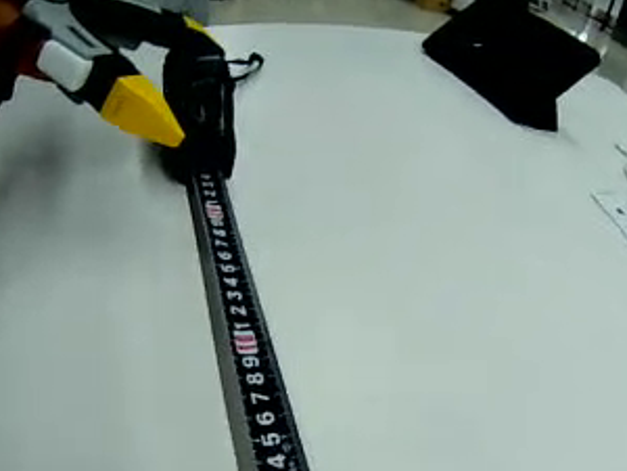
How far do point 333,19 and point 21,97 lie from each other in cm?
331.2

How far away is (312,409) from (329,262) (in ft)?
0.311

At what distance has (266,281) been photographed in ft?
0.803

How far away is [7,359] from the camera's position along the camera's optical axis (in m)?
0.187

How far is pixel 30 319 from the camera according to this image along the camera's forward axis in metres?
0.206

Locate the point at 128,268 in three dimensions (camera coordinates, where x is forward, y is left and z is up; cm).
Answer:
(24.0, 10.6, -1.6)

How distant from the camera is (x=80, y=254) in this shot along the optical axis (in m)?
0.246

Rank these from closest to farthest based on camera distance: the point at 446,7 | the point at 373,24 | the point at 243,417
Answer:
the point at 243,417 < the point at 373,24 < the point at 446,7

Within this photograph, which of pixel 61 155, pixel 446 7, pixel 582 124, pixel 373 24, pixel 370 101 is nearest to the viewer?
pixel 61 155

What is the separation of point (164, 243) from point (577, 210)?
35.2 centimetres

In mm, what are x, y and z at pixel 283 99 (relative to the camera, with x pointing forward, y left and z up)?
(420, 27, 134)

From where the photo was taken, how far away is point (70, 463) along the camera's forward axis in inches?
6.06

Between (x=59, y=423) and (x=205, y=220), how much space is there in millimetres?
143

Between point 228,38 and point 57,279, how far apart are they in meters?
0.444

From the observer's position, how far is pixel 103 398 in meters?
0.180

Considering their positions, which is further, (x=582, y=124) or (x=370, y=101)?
(x=582, y=124)

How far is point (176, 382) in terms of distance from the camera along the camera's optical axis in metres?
0.193

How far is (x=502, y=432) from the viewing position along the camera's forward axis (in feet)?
0.636

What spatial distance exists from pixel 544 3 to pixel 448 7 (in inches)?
58.69

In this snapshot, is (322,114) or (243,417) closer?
(243,417)

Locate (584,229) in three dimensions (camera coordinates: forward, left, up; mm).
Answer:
(341, -238, 19)

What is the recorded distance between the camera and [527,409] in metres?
0.205

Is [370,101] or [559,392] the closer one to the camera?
[559,392]
